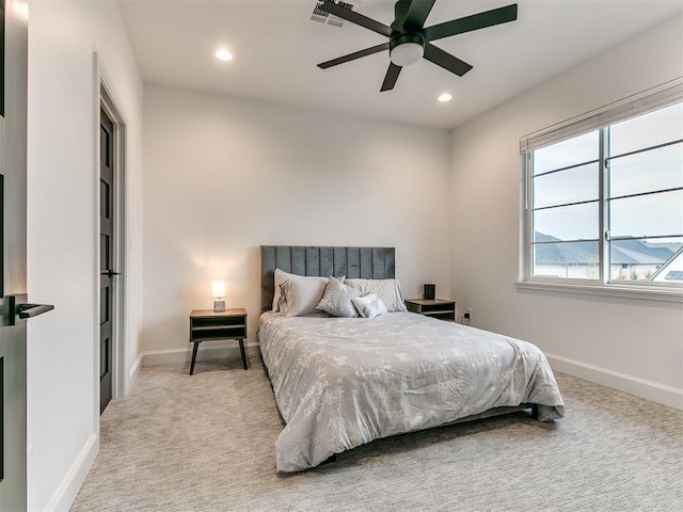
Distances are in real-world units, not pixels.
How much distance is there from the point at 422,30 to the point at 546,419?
2718mm

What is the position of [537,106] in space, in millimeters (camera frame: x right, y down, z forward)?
(2108, -1614, 3750)

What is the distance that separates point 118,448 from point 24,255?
1598mm

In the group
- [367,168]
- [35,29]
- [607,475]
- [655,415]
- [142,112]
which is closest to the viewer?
[35,29]

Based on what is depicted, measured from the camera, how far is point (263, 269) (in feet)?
13.1

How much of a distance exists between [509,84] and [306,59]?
7.14ft

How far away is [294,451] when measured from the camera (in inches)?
70.8

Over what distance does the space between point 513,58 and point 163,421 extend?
419 centimetres

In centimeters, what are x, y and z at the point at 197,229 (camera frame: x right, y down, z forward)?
(-160, -29, 389)

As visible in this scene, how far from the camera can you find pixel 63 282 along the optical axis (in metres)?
1.57

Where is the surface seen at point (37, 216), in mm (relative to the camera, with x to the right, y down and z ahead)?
(-1168, -154, 1340)

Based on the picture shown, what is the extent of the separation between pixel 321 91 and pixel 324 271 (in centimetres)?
206

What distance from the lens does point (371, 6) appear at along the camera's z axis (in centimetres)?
258

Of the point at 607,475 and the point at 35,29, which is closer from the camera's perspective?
the point at 35,29

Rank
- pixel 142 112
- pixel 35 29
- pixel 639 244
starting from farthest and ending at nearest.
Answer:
pixel 142 112 > pixel 639 244 > pixel 35 29

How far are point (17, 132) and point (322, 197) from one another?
3.52m

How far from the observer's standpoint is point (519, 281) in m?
3.98

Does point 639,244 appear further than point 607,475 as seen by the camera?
Yes

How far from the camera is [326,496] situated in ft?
5.39

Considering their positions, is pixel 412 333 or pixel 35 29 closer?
pixel 35 29

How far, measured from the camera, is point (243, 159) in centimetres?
408

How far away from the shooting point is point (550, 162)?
12.4 feet

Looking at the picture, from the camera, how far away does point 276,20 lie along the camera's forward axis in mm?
2756
